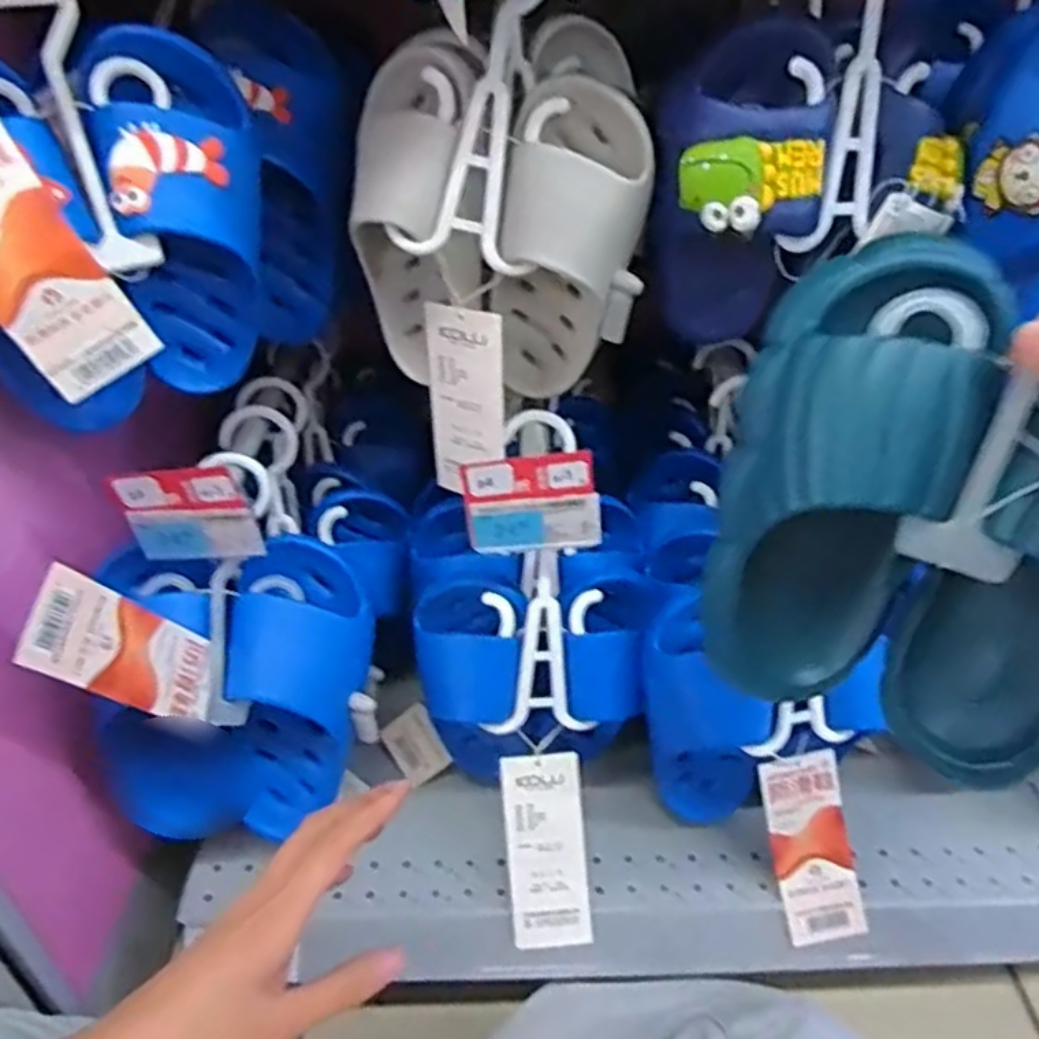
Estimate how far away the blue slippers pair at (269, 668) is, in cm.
61.6
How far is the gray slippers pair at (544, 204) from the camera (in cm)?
54.1
